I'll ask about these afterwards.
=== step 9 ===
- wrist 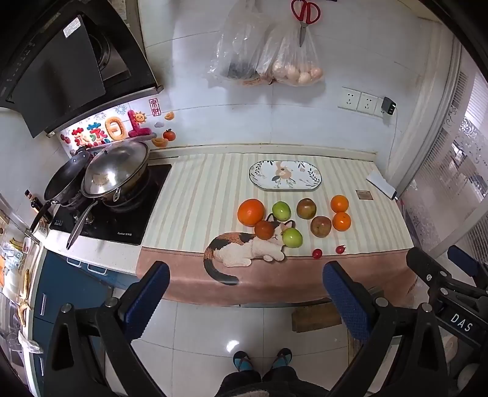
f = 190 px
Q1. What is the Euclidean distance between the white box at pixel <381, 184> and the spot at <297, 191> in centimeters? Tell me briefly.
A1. They're about 41.8 cm apart.

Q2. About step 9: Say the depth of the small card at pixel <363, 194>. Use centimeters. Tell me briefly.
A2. Roughly 65.3 cm from the viewpoint.

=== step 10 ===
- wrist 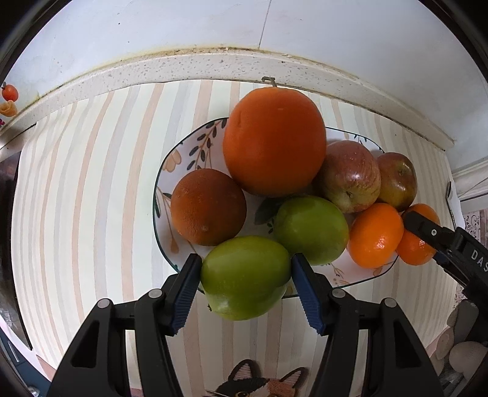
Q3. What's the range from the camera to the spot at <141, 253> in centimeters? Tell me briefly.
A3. About 15.5 cm.

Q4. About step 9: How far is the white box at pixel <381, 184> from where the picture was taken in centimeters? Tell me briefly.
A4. I'd estimate 67.2 cm.

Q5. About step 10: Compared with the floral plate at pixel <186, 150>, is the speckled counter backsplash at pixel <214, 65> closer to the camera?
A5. No

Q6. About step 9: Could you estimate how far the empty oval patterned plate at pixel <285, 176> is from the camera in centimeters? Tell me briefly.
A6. About 70.9 cm from the camera.

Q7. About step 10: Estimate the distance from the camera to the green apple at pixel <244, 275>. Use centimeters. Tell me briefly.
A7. Roughly 9.3 cm.

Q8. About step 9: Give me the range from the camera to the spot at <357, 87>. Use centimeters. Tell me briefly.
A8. The camera is 51.6 cm from the spot at <357, 87>.

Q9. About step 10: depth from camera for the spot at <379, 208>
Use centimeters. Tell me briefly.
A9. The depth is 13.0 cm.

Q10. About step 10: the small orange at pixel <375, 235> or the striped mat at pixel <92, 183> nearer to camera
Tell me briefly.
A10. The small orange, it seems.

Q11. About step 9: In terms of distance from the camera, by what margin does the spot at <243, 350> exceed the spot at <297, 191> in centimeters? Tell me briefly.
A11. It's 26.8 cm farther away.

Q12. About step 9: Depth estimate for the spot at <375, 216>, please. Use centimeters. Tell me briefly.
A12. Roughly 58.6 cm.

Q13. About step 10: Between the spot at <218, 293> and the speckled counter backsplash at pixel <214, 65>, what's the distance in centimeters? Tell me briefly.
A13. Close to 23.3 cm.

